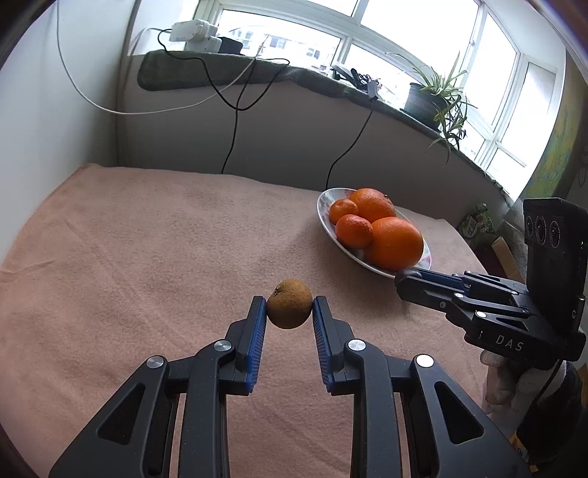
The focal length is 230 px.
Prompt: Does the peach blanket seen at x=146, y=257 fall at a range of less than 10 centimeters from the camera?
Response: No.

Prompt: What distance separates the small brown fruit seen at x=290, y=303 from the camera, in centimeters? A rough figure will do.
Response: 12 centimeters.

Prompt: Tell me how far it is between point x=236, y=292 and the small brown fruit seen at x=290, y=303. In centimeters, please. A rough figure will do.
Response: 9 centimeters.

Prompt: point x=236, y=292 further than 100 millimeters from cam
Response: Yes.

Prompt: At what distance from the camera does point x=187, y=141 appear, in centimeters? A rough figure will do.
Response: 40 centimeters.

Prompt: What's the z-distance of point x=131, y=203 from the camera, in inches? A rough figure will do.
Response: 9 inches.

